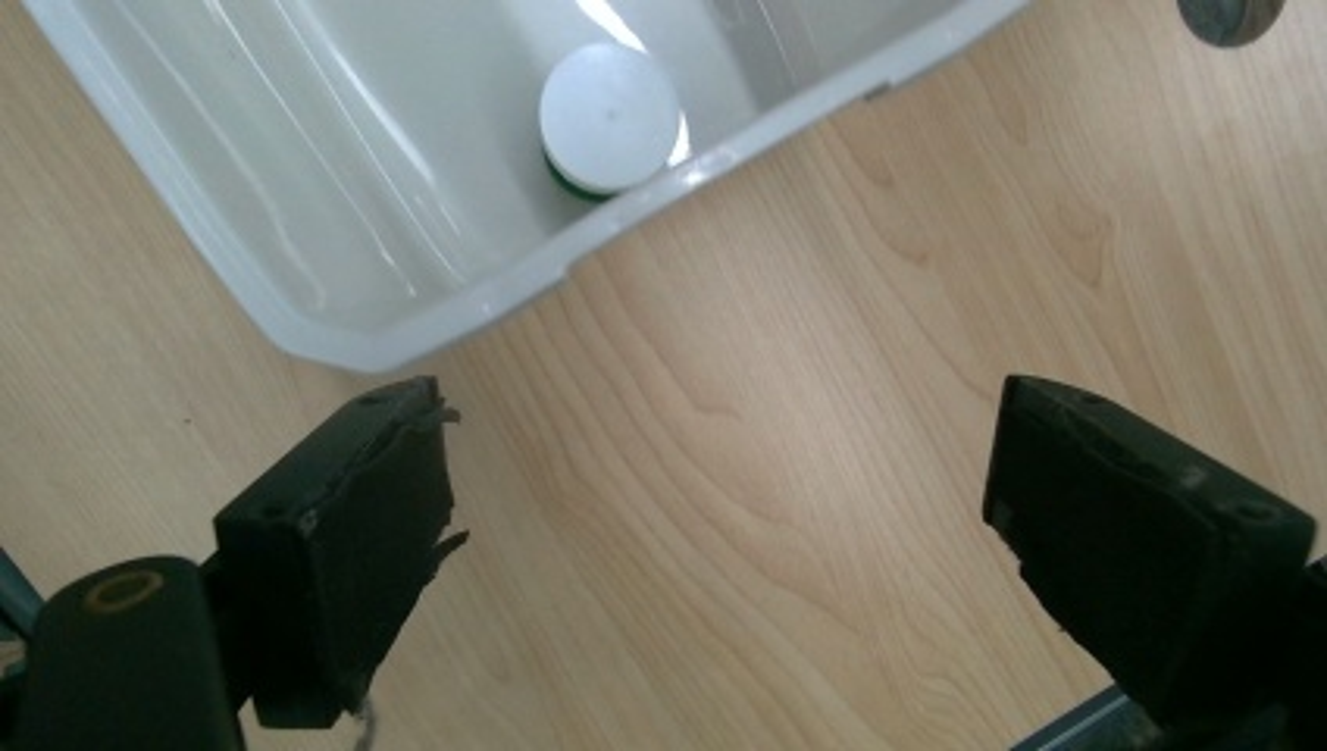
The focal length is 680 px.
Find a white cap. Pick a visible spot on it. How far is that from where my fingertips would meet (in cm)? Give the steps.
Where the fingertips would meet: at (716, 414), depth ≈ 11.2 cm
White cap: at (611, 114), depth ≈ 19.1 cm
Ahead = object depth - fingertip depth = 19.1 - 11.2 = 7.9 cm
Right of the fingertips ≈ -2.3 cm
Down from the fingertips ≈ -8.0 cm
Straight-line distance = √(ahead² + right² + down²) = √(7.9² + (-2.3)² + (-8.0)²) = 11.5 cm
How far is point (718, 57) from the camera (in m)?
0.25
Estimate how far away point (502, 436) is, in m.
0.26
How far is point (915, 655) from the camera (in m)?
0.29
